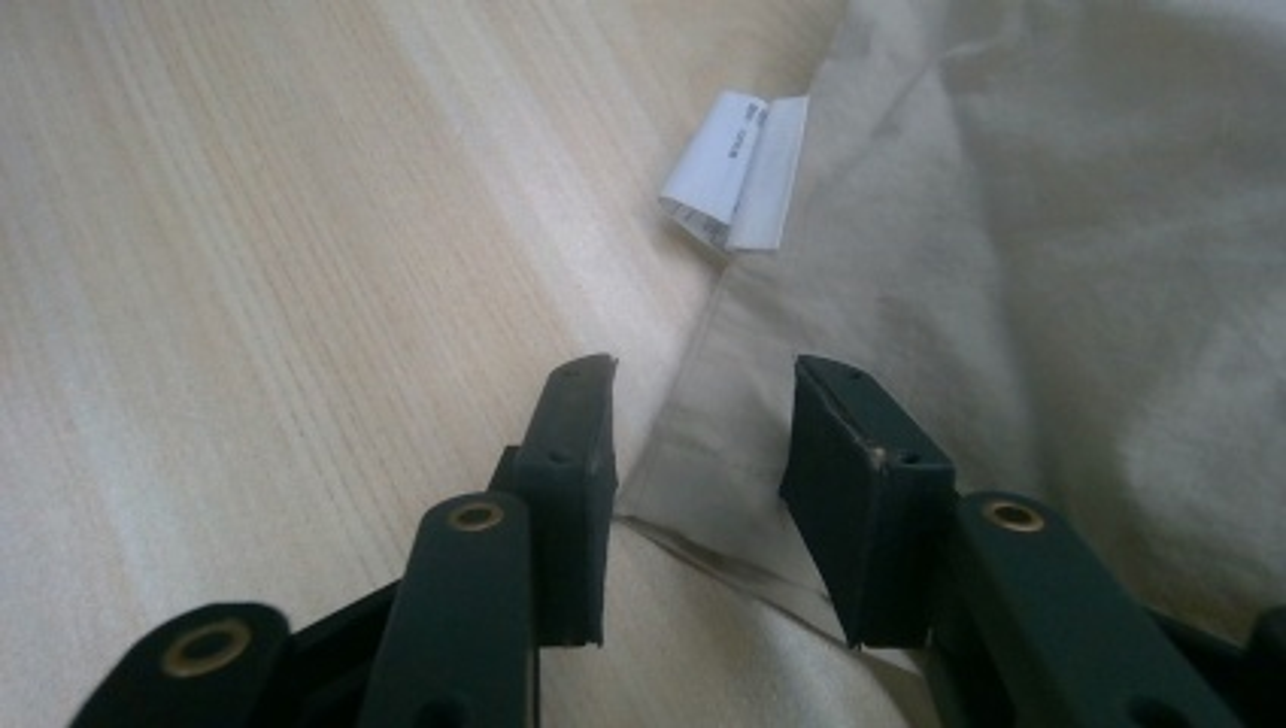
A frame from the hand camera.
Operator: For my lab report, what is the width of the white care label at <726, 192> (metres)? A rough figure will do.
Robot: Approximately 0.02 metres.
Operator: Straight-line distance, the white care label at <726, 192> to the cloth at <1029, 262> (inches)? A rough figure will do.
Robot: I'd say 2 inches.
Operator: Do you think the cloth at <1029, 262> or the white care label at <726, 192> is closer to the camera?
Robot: The cloth sits closer.
